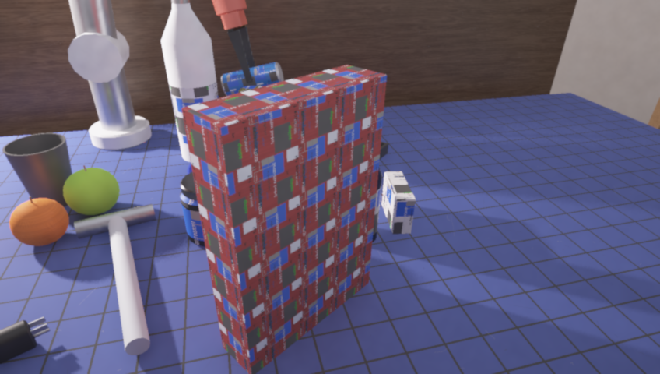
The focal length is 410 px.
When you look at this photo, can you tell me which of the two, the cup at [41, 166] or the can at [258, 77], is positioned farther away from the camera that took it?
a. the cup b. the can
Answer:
b.
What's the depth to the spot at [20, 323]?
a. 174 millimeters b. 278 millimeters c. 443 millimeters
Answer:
c.
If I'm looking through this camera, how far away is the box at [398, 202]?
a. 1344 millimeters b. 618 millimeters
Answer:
b.
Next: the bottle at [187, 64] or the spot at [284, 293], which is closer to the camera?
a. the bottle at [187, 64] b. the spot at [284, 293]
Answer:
b.
